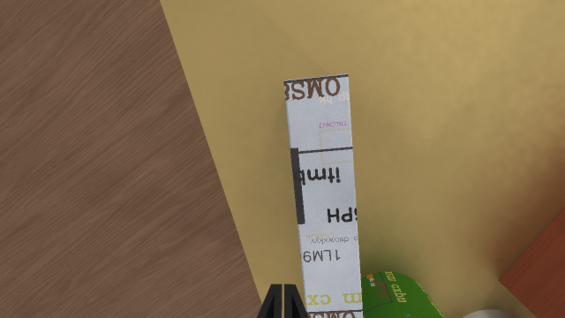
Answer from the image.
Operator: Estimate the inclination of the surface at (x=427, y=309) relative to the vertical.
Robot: 3 degrees
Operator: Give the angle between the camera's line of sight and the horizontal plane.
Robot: 78 degrees
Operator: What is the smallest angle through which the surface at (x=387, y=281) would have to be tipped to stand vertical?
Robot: 4 degrees
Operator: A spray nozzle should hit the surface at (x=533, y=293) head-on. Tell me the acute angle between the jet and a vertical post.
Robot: 90 degrees
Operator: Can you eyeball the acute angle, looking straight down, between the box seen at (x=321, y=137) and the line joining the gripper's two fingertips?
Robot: 84 degrees
